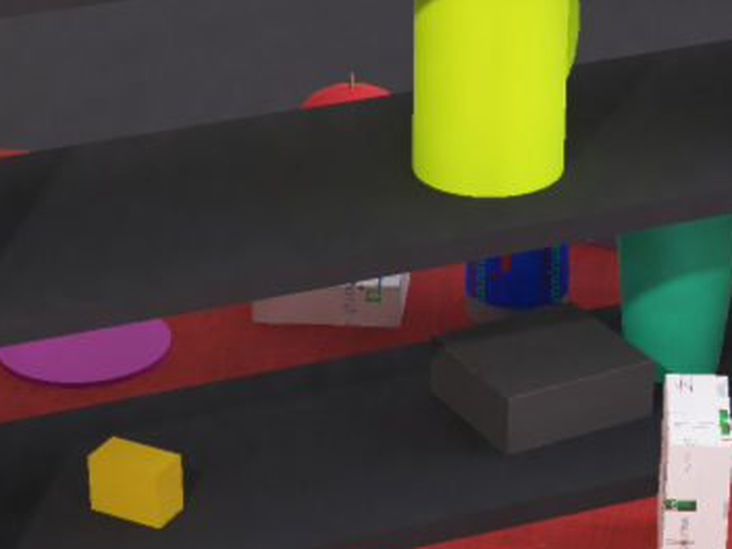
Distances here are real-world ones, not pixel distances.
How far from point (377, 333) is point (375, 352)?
5.1 centimetres

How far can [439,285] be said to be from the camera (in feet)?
4.803

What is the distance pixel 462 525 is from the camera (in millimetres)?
1205

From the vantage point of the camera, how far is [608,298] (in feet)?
4.749

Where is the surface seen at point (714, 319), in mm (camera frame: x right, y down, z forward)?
(185, 24, 1309)

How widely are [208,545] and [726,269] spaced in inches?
12.65

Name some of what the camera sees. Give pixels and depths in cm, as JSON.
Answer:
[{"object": "box", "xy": [693, 485], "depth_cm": 113.6}, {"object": "block", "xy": [136, 481], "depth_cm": 118.6}]

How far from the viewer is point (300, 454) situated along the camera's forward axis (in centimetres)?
125.6

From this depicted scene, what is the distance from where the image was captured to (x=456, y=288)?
1461 millimetres

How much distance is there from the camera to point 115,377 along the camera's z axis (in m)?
1.353

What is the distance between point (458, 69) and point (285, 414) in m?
0.239

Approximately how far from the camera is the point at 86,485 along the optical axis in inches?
48.37

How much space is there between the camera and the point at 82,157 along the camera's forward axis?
122.5cm

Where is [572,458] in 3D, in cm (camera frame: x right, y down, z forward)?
(10.6, 9.4, 125.2)
